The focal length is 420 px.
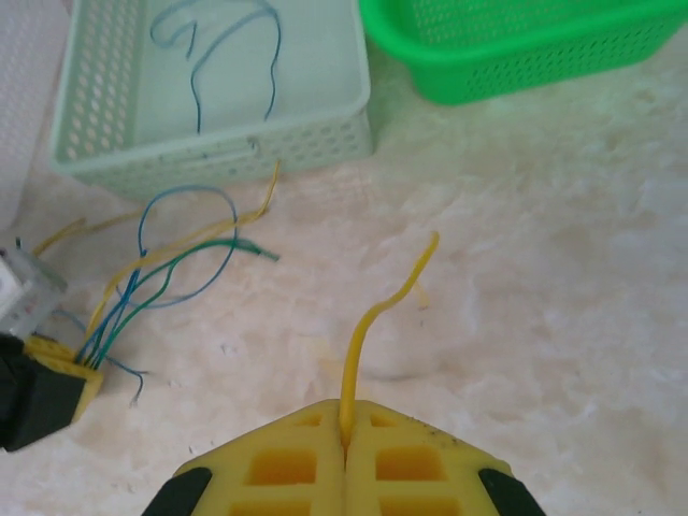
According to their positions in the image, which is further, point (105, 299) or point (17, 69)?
point (17, 69)

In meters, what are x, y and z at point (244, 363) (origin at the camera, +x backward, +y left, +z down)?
(-0.327, 0.077, 0.078)

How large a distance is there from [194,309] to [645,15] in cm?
36.9

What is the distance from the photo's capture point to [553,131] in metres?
0.33

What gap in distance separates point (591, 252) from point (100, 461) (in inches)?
15.83

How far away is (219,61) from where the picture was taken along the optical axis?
42.7 centimetres

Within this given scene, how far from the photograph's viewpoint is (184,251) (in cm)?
37.0

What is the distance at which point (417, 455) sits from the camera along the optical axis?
71mm

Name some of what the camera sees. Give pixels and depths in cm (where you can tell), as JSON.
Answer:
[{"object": "blue cable", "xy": [208, 54]}, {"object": "single yellow cable", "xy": [366, 321]}, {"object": "pale green basket", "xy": [312, 134], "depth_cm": 30.4}]

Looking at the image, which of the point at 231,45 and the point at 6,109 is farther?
the point at 6,109

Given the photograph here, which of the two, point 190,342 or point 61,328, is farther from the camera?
point 61,328

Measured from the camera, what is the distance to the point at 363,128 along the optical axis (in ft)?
1.01

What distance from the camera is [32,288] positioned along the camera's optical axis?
0.25m

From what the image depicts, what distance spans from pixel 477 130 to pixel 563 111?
68 millimetres

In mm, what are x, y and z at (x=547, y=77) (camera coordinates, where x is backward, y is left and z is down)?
(-325, -158, -143)

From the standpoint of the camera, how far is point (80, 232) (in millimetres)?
401

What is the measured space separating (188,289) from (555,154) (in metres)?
0.32

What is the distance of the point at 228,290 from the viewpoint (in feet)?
1.15
